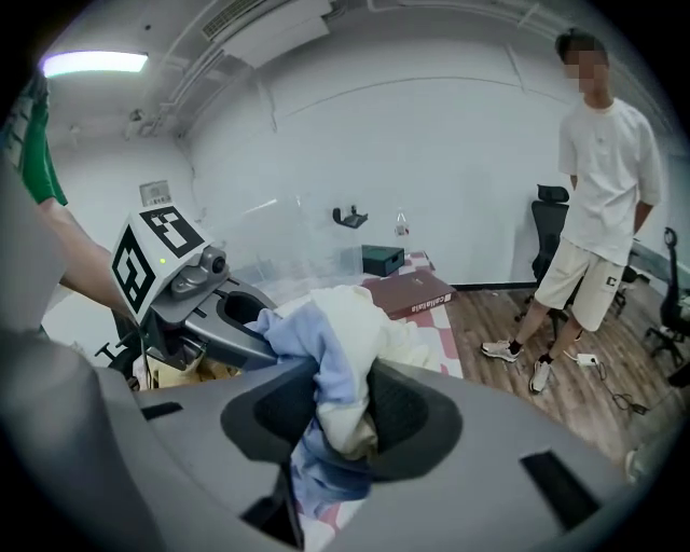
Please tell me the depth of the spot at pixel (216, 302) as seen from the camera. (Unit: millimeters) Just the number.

129

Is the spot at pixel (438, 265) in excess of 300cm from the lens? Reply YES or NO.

NO

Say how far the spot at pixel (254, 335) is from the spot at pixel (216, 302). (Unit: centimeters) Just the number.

5.0

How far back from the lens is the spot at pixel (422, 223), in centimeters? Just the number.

143.1

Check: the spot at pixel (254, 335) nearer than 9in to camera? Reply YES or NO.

YES

